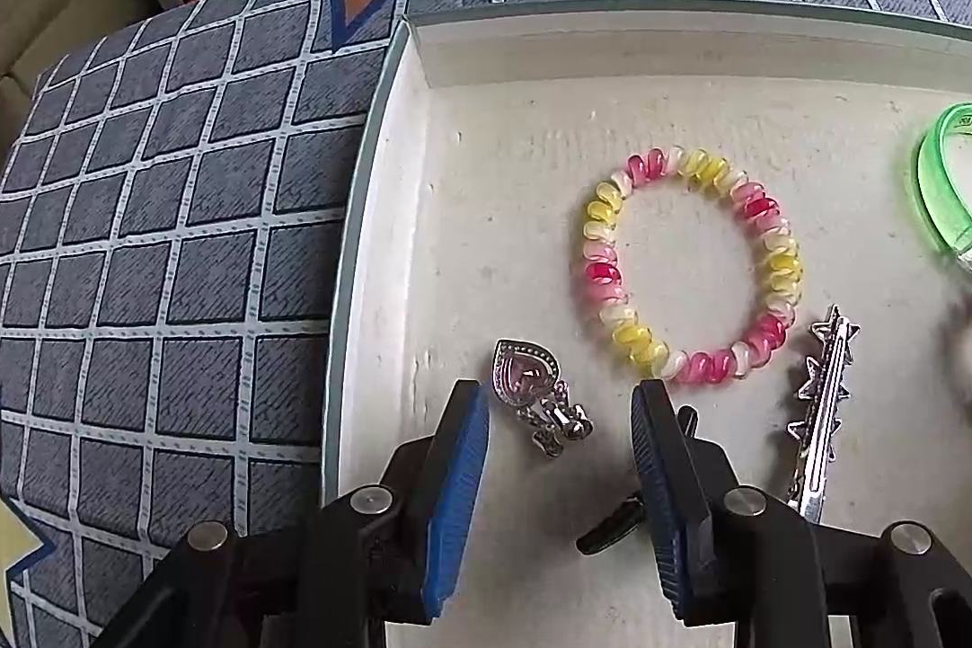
Operator: To bring the black clip located at <614, 527> into the middle of the view after focusing on the silver star clip located at <822, 410>, should I tell the operator to pan left or right? Return JSON.
Robot: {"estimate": "left"}
Operator: Which way would a fan aimed from the pink heart clip located at <536, 392> at the silver star clip located at <822, 410> push the air, left or right as seen by the camera? Return JSON.
Robot: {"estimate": "right"}
Operator: If you slide a card upward over the picture from the bottom, which of the silver star clip located at <822, 410> or the black clip located at <614, 527> disappears sooner? Return JSON.
Robot: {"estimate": "the black clip"}
